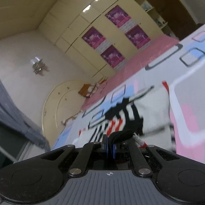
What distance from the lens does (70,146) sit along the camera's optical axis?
0.090m

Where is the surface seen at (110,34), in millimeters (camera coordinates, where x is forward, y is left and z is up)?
(2298, -147, 1514)

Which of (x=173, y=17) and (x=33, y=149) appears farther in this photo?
(x=173, y=17)

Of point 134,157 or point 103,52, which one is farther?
point 103,52

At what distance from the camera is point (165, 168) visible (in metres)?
0.052

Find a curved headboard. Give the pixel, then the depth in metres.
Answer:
(59,98), 1.887 metres

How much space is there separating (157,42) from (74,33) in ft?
6.102

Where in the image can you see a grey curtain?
(3, 101)

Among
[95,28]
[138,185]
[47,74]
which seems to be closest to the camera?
[138,185]

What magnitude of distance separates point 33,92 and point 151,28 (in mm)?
2582

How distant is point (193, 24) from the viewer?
1866 mm

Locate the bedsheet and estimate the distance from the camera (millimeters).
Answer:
(204, 88), 226 millimeters

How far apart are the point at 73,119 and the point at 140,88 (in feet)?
4.215

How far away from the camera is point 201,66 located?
28.3 cm

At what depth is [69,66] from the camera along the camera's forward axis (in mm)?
2574

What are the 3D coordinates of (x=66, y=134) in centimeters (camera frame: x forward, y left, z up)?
(91.3, 30.2, -25.3)

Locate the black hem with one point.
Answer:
[122, 134]

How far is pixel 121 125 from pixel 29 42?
2688 millimetres

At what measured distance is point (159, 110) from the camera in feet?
1.037

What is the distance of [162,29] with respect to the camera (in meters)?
2.159

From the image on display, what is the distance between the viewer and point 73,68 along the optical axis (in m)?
2.646
